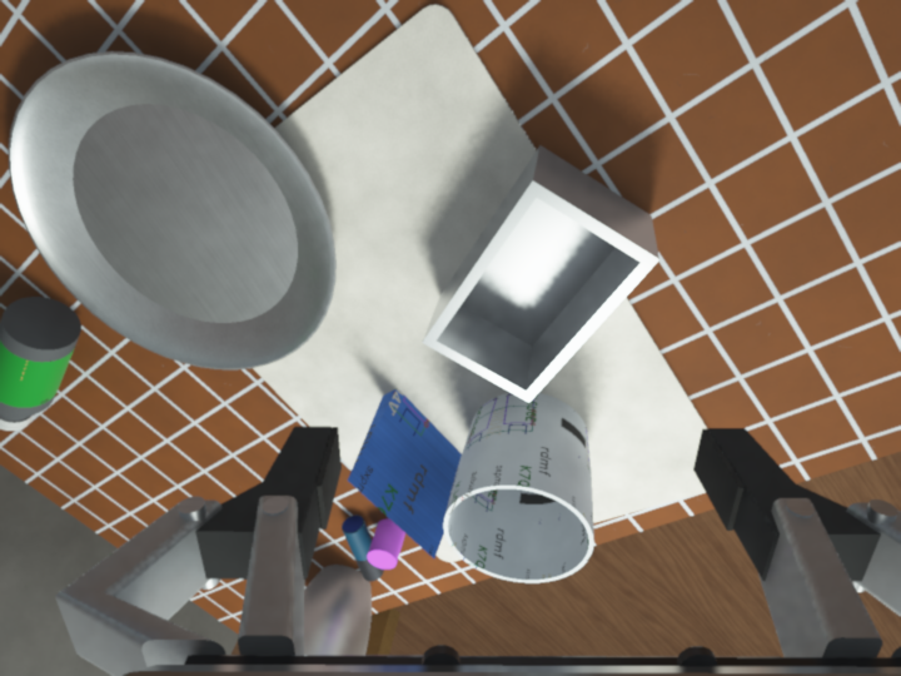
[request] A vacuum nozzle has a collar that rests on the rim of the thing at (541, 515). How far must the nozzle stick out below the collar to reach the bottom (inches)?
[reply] 3.4
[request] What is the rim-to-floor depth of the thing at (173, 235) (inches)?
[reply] 0.6
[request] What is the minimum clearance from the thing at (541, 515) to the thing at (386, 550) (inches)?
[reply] 4.0
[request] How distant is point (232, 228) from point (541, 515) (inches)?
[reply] 11.7
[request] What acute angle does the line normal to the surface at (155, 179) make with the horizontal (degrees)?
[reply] 90
